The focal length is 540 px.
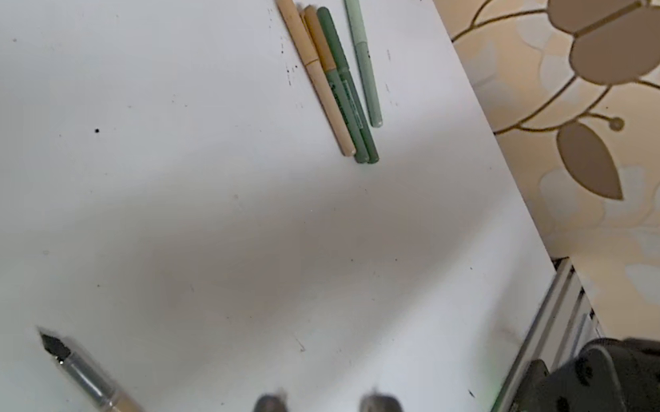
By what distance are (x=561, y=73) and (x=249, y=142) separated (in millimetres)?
491

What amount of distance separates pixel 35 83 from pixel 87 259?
0.296 feet

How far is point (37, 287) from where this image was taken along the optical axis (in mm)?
254

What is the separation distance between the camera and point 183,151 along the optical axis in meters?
0.33

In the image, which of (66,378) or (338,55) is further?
(338,55)

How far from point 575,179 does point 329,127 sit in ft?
1.41

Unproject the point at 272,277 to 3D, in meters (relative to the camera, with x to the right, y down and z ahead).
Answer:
(-0.038, 0.040, 0.357)

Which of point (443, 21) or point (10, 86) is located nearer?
point (10, 86)

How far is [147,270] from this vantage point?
29.6 cm

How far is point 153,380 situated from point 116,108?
13.9 cm

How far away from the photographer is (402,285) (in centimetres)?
45.7

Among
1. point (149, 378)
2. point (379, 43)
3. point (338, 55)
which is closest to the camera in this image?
point (149, 378)

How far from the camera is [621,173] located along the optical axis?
685mm

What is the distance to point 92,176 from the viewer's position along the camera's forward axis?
28.4 centimetres

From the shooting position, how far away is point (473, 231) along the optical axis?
0.57 meters

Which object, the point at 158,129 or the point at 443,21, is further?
the point at 443,21

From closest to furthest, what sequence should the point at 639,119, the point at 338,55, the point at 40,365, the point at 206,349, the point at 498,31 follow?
the point at 40,365
the point at 206,349
the point at 338,55
the point at 639,119
the point at 498,31

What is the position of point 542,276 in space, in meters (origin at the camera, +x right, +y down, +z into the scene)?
(0.259, 0.075, 0.670)

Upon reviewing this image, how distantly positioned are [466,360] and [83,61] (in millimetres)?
387

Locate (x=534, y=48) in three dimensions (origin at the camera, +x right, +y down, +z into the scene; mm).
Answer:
(273, -199, 691)

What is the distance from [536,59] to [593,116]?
0.324 feet

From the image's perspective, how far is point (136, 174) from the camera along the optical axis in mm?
304

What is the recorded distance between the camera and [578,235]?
74.2cm
